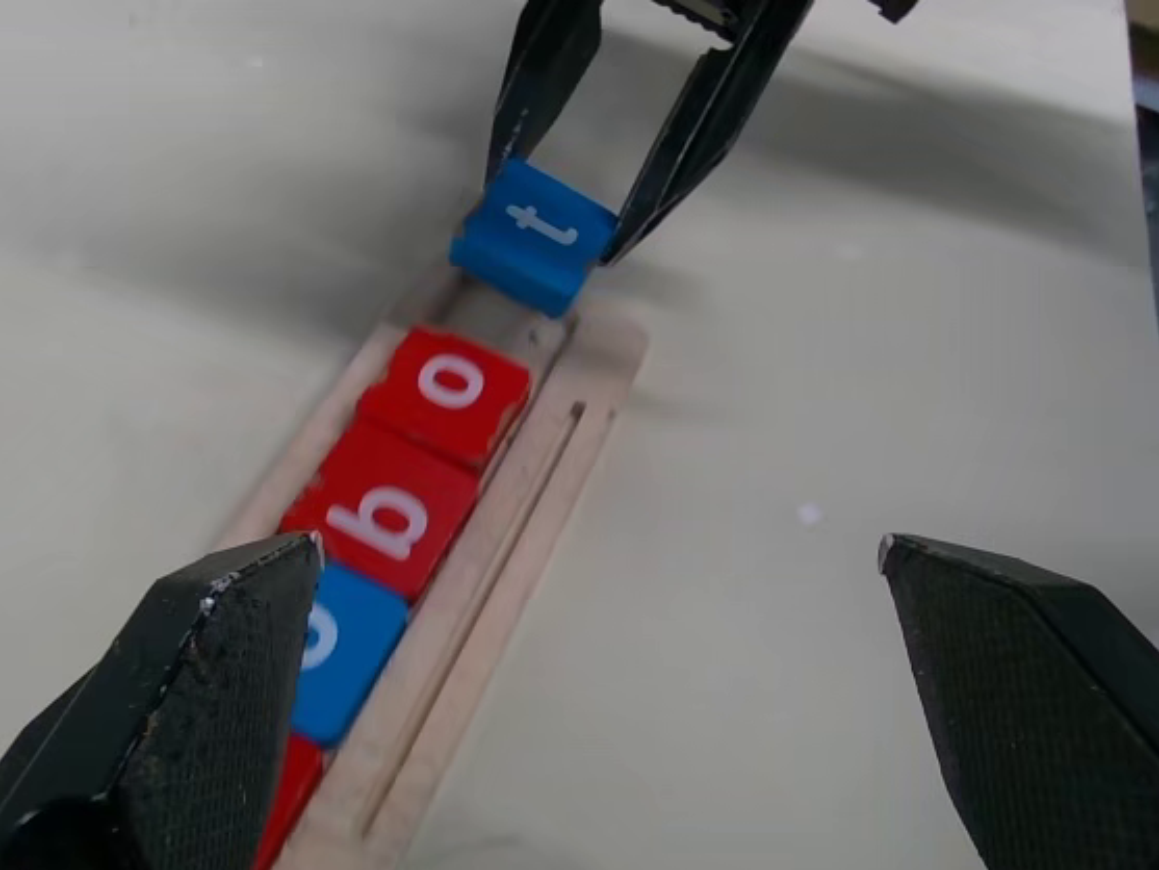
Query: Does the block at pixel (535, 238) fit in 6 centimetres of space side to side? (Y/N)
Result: Y.
